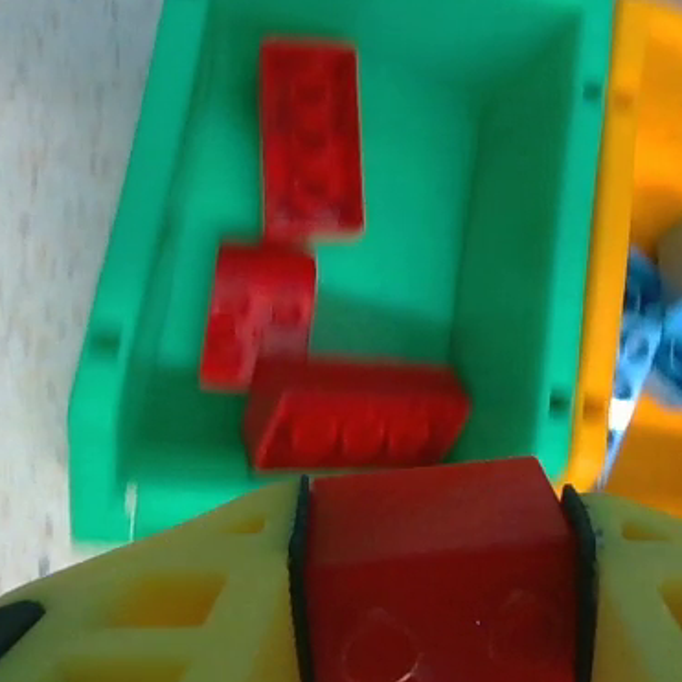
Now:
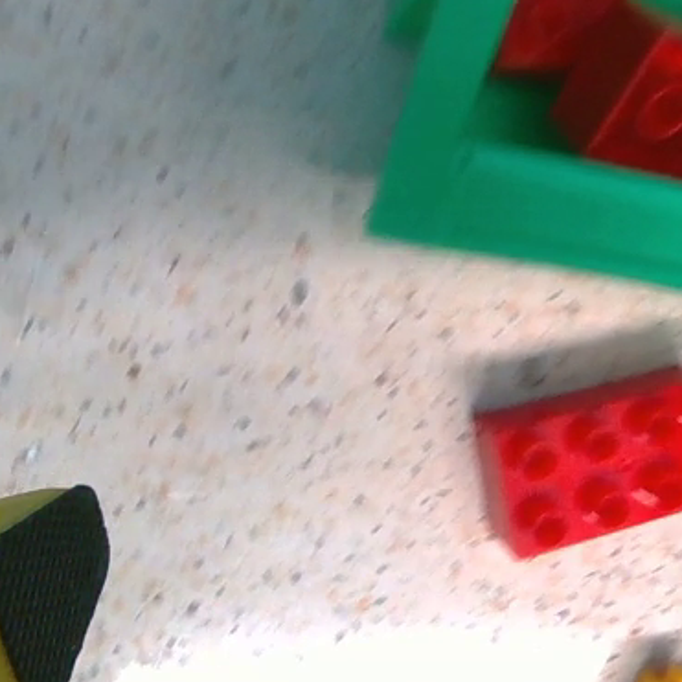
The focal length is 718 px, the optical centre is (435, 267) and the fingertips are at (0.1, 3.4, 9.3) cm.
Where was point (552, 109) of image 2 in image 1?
[242, 418]
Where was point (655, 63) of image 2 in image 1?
[287, 409]
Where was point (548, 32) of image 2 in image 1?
[234, 364]
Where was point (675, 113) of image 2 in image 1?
[321, 433]
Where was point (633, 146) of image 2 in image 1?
[292, 457]
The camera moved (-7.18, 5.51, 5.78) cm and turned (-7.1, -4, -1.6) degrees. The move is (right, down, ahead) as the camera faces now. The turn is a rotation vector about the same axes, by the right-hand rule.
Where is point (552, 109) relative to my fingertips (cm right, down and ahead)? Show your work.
In image 1: (242, 418)
Lens distortion: small
With the camera's turn undone = (242, 418) rotated by (7.1, 4, 1.6) degrees = (295, 321)
Disparity in x = 295 - 552 = -257 px
Pixels from centre = 295 - 435 = -140 px
Depth = (focal length * move right - pixels from centre * move ahead) / disparity = (718 * (-7.18) - (-140) * 5.78) / (-257) = (-5155.24 - (-809.2)) / (-257) = -4346.04 / (-257) = 16.9 cm
Right of the camera = (x - centre x) * depth / focal length = (552 - 435) * 16.9 / 718 = 2.8 cm
Down from the camera = (y - centre y) * depth / focal length = (109 - 267) * 16.9 / 718 = -3.7 cm
Offset = (right, down, depth) - fingertips = (2.8, -3.7, 16.9) - (0.1, 3.4, 9.3) = (2.7, -7.1, 7.6) cm
Would closing now pinch that exact spot? no
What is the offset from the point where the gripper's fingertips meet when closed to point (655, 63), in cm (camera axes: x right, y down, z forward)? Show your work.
In image 1: (287, 409)
Lens distortion: small
With the camera's turn undone = (287, 409) rotated by (7.1, 4, 1.6) degrees = (338, 314)
Disparity in x = 338 - 655 = -317 px
Pixels from centre = 338 - 435 = -97 px
Depth = (focal length * move right - pixels from centre * move ahead) / disparity = (718 * (-7.18) - (-97) * 5.78) / (-317) = (-5155.24 - (-560.66)) / (-317) = -4594.58 / (-317) = 14.5 cm
Right of the camera = (x - centre x) * depth / focal length = (655 - 435) * 14.5 / 718 = 4.4 cm
Down from the camera = (y - centre y) * depth / focal length = (63 - 267) * 14.5 / 718 = -4.1 cm
Offset = (right, down, depth) - fingertips = (4.4, -4.1, 14.5) - (0.1, 3.4, 9.3) = (4.3, -7.5, 5.2) cm
Would closing now pinch that exact spot? no
